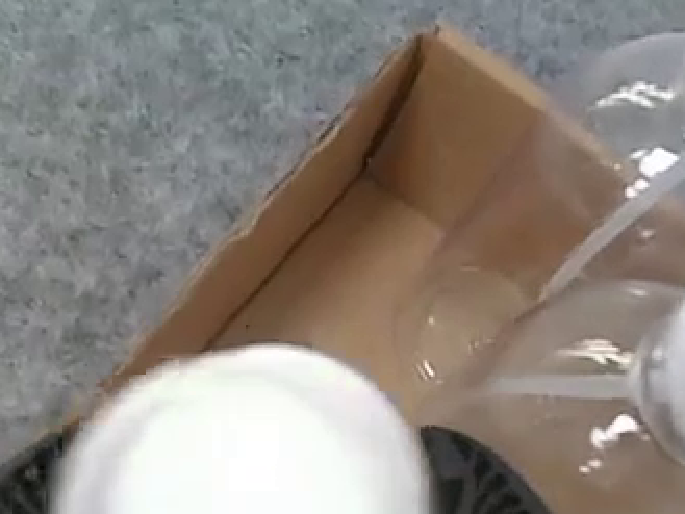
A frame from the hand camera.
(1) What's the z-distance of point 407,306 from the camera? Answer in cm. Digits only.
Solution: 28.2
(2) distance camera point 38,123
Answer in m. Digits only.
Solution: 0.276
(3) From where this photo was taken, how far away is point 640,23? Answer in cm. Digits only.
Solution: 37.5
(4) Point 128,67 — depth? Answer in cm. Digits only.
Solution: 29.6
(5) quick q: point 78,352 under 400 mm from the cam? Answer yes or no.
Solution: Yes
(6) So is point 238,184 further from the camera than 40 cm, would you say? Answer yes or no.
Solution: No
